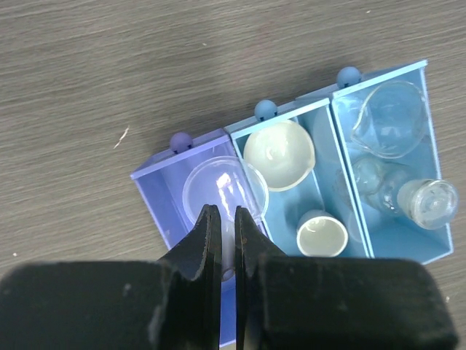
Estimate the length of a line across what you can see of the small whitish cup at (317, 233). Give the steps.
Physical size ~ 4.4 cm
Edge pixels: (296, 233), (347, 233)
Apparent size = 347 - 296 = 51 px
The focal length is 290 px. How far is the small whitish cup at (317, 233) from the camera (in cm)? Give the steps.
Distance = focal length * physical size / apparent size = 290 * 4.4 / 51 = 25.0 cm
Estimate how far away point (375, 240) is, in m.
0.288
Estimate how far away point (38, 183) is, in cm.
26.5
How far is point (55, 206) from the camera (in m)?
0.272
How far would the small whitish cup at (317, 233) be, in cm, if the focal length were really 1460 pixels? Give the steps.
Distance = focal length * physical size / apparent size = 1460 * 4.4 / 51 = 126.0 cm
